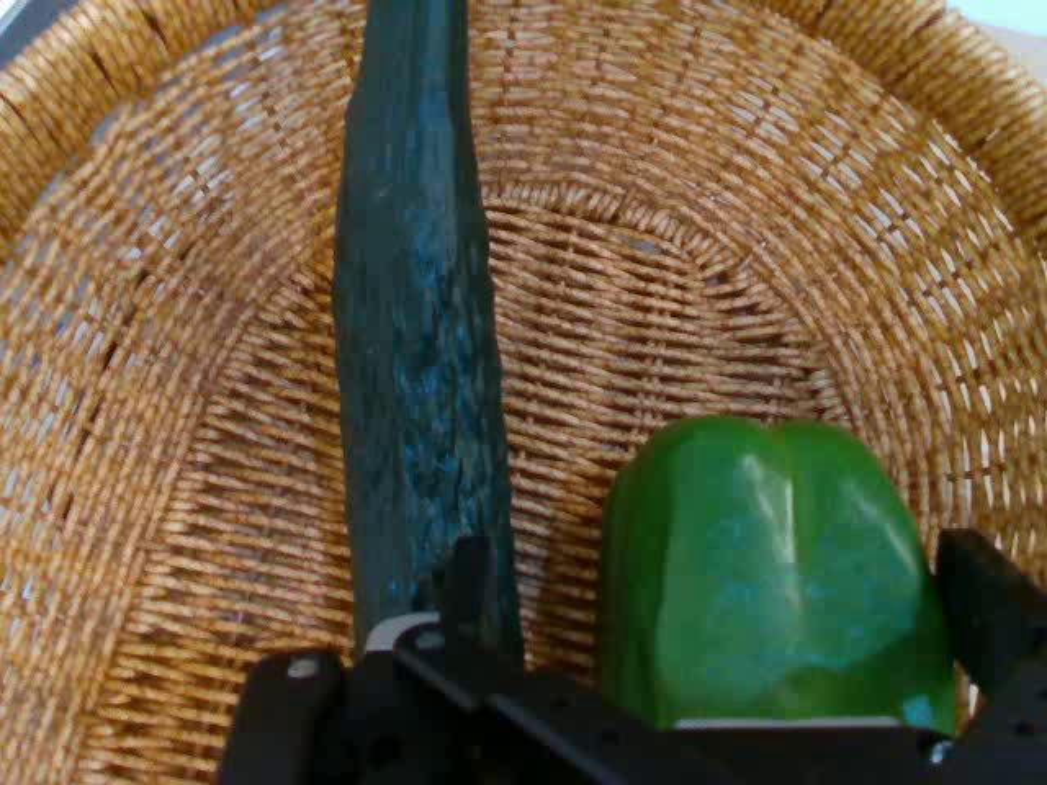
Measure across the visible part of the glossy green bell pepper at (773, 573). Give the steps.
Physical size: about 6.7 cm
Opposite edges: (601, 569), (930, 578)
Apparent size = sqrt((930 - 601)^2 + (578 - 569)^2) = 329 px
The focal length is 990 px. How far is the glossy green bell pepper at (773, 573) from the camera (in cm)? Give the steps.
Depth = focal length * physical size / apparent size = 990 * 6.7 / 329 = 20.2 cm
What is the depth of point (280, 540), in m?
0.25
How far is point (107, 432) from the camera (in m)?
0.24
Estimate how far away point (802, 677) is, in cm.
18.0
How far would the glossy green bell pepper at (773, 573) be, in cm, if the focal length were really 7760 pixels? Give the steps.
Depth = focal length * physical size / apparent size = 7760 * 6.7 / 329 = 158.0 cm
